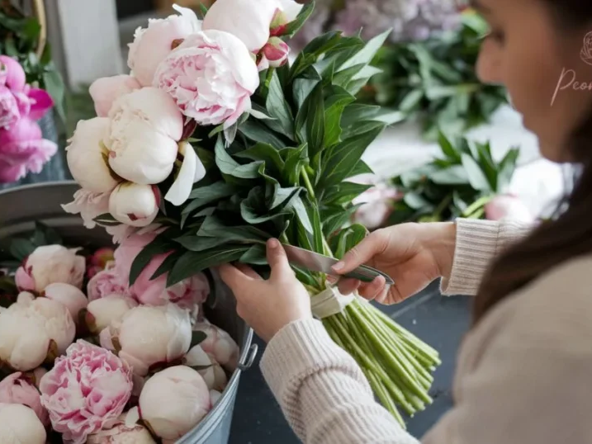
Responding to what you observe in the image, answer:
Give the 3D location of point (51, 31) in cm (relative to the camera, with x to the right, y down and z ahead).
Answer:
(-36, -28, 110)

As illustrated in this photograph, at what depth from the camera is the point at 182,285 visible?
2.28ft

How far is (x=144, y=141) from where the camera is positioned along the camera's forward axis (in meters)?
0.58

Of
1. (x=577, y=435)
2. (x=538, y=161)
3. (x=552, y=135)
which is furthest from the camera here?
(x=538, y=161)

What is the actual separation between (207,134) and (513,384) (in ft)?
1.18

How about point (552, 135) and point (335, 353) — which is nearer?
point (552, 135)

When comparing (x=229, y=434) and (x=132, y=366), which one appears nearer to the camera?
(x=132, y=366)

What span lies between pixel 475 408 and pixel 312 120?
333 mm

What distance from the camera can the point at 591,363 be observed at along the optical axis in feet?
1.24

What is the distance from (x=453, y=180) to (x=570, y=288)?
2.29 feet

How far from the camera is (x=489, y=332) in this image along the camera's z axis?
44 cm

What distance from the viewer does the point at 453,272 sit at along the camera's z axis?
75cm

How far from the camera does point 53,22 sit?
3.57ft

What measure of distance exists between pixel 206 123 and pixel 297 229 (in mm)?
158

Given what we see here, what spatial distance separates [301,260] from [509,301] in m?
0.29

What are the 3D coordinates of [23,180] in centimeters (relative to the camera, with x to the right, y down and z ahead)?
(-35, -5, 96)

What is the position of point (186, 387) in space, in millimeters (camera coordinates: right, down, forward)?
(-94, 142, 641)

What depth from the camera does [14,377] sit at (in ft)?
2.22

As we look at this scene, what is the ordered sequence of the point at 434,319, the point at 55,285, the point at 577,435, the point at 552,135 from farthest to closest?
the point at 434,319
the point at 55,285
the point at 552,135
the point at 577,435

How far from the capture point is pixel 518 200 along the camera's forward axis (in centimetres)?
104

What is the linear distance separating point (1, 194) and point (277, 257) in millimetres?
338

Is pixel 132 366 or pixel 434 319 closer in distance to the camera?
pixel 132 366

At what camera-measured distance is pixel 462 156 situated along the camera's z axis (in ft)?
3.58
